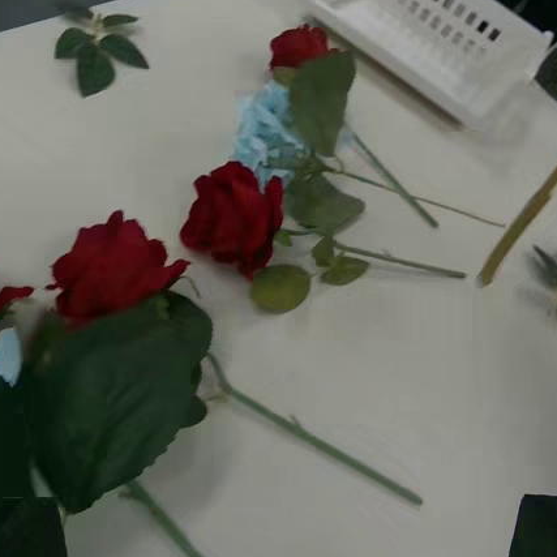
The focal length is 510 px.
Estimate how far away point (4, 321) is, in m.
0.318
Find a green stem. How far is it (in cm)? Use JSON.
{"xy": [294, 429], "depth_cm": 37.4}
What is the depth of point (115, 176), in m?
0.454
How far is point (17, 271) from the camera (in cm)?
36.6
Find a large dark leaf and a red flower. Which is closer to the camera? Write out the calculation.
Large dark leaf: at (91, 411), depth: about 26.8 cm
Red flower: at (230, 214), depth: about 39.3 cm
Comparison: 26.8 < 39.3
Closer to the camera: large dark leaf
